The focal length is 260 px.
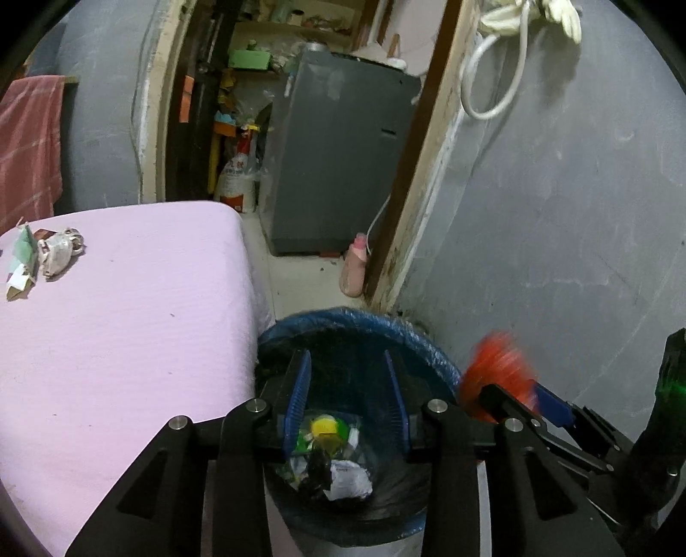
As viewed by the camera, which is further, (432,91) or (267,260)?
(267,260)

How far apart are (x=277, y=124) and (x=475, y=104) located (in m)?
0.746

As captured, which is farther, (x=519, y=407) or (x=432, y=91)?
(x=432, y=91)

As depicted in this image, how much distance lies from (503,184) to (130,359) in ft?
2.414

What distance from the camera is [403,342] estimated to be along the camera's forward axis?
32.4cm

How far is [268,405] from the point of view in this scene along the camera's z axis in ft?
0.245

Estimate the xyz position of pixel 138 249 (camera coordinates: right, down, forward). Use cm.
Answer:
(-17.2, -3.3, 16.8)

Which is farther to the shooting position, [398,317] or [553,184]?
[398,317]

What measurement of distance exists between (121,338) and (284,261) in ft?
3.258

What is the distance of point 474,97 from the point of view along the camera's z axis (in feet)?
1.617

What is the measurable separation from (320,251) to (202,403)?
105.9cm

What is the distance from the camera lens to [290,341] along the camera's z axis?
0.295m

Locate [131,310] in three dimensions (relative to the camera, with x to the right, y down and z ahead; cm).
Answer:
(-12.7, 1.3, 11.9)

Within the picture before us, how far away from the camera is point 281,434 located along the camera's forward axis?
0.214ft

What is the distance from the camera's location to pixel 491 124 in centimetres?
52.9

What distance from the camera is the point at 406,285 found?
85.5 cm

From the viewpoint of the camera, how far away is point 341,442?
1.274 feet

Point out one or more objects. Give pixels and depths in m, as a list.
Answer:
- bin (412, 339): 0.321 m
- pink bottle (356, 270): 0.923 m
- pink-covered table (129, 321): 0.112 m
- grey wall (558, 214): 0.403 m
- grey appliance (339, 163): 0.899 m
